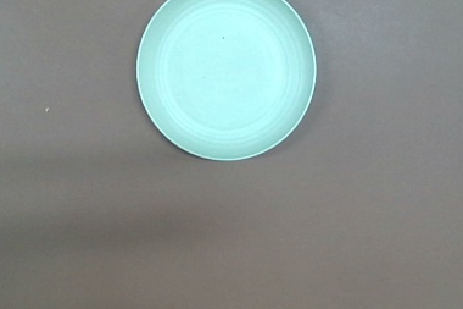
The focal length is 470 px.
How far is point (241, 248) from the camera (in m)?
0.65
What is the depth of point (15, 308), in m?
0.66
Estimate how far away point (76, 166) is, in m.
0.63
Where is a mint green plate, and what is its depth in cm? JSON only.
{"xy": [227, 69], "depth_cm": 61.1}
